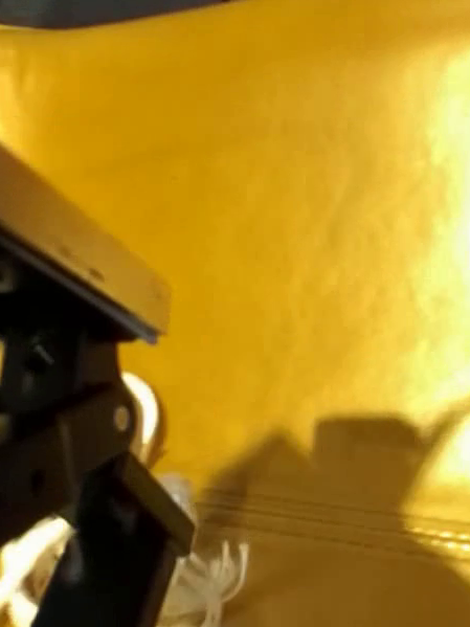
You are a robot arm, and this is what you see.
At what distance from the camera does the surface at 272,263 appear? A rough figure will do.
12in

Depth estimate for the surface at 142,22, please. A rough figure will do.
14in

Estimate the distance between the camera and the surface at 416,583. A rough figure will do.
10in

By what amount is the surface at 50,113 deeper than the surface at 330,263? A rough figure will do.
3in

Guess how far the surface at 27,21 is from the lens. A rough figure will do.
60in

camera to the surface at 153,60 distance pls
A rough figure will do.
14in

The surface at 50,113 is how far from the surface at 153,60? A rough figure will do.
2in

